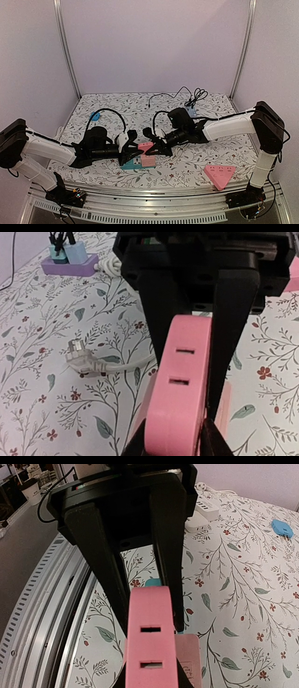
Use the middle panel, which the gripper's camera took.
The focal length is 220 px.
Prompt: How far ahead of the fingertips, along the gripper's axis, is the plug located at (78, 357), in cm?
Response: 13.9 cm

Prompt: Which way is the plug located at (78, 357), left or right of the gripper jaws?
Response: left

